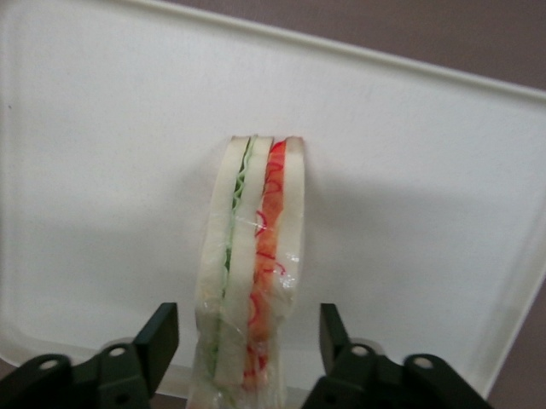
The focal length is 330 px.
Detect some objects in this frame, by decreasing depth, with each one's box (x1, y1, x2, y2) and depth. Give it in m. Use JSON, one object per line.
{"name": "white plastic tray", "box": [0, 0, 546, 400], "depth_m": 0.228}
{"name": "wrapped sandwich", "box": [188, 136, 304, 409], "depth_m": 0.150}

